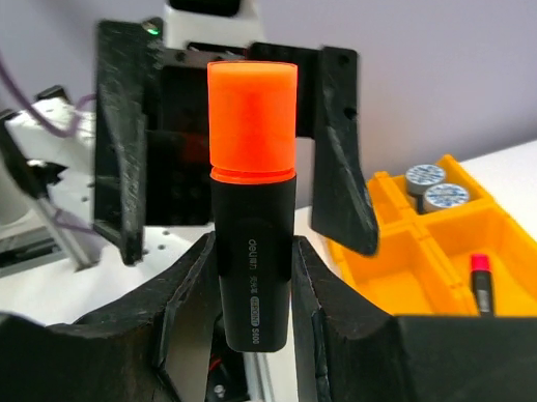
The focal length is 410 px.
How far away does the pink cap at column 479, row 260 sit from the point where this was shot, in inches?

22.3 in

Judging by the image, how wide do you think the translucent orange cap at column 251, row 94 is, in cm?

2.6 cm

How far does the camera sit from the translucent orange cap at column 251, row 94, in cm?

11.5 cm

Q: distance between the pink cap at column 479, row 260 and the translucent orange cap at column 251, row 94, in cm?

55.4 cm

